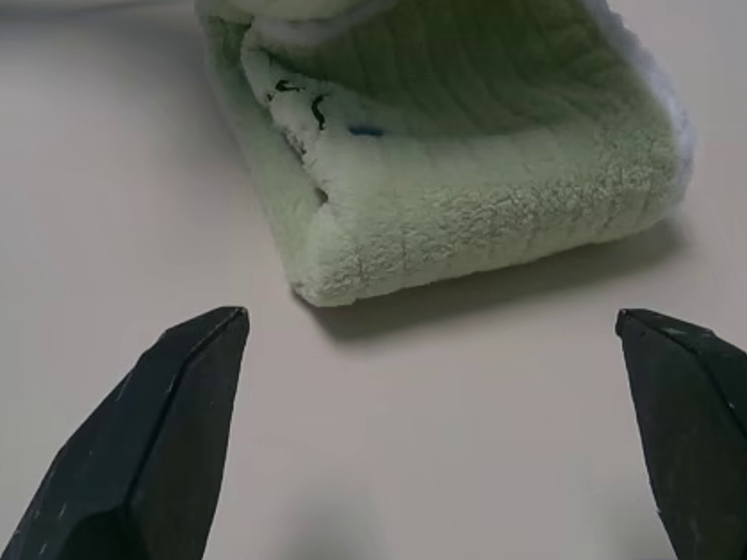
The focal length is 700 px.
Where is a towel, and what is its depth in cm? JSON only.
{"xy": [473, 166], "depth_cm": 19.7}
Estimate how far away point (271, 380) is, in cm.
18.8
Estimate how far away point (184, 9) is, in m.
0.326
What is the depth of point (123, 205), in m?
0.231
